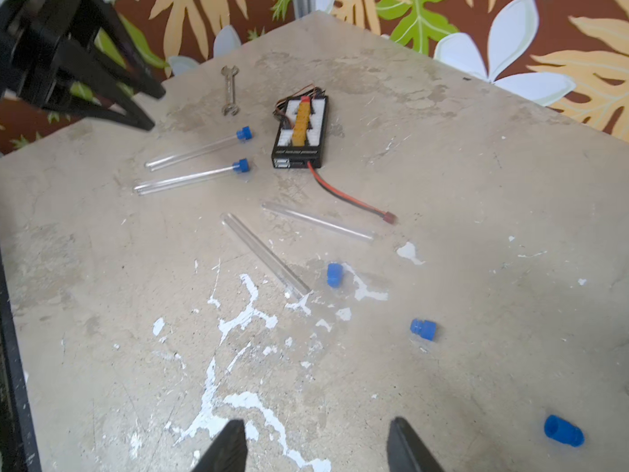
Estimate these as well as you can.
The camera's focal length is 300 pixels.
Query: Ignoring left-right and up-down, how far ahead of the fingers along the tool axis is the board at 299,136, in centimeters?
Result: 38.1 cm
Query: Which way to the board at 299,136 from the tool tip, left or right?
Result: left
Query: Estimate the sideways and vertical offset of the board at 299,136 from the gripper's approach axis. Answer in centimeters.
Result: 2.4 cm to the left / 4.9 cm up
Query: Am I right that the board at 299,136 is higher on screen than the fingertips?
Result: yes
